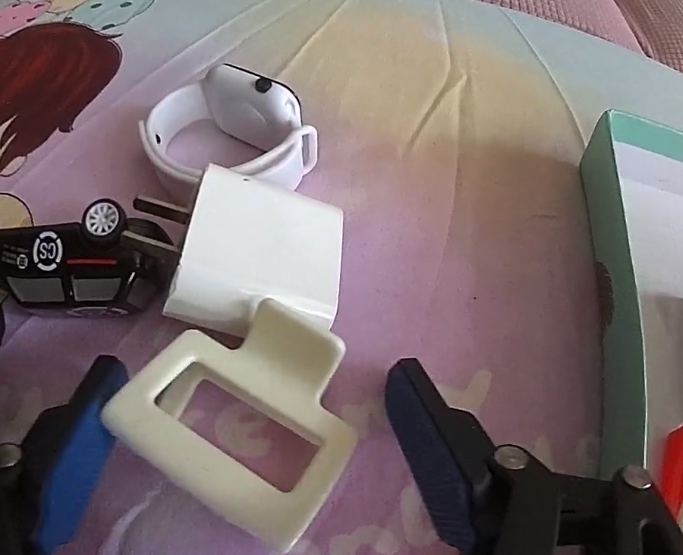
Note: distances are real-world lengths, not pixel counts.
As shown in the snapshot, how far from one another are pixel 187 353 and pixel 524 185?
0.437 feet

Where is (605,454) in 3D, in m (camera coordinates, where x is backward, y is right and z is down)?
(-0.113, 0.078, 0.051)

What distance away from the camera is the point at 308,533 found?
0.346 feet

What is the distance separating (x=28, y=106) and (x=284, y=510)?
202mm

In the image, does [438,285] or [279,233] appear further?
[438,285]

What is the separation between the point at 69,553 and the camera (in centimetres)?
9.2

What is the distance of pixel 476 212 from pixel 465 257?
0.77 inches

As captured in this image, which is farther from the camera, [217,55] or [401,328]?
[217,55]

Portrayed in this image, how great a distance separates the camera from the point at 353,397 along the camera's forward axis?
12.5cm

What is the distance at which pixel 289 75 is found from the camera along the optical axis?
18.8cm

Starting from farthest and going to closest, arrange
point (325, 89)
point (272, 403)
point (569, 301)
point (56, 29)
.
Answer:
point (56, 29)
point (325, 89)
point (569, 301)
point (272, 403)

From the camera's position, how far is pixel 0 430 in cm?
10.6

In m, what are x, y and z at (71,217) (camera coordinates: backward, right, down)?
(-0.144, -0.095, -0.020)

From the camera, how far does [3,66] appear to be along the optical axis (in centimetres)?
18.5

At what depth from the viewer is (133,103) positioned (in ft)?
0.57

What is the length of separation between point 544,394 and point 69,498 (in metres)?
0.12

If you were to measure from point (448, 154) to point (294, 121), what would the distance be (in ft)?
0.20

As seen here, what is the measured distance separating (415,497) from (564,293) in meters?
0.08

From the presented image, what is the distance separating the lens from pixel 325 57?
196 millimetres

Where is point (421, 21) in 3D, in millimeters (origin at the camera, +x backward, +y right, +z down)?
(-222, 48, -134)

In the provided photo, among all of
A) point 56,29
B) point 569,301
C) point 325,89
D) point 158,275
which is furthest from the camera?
point 56,29

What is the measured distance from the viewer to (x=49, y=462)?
66 millimetres

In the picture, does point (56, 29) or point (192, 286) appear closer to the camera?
point (192, 286)
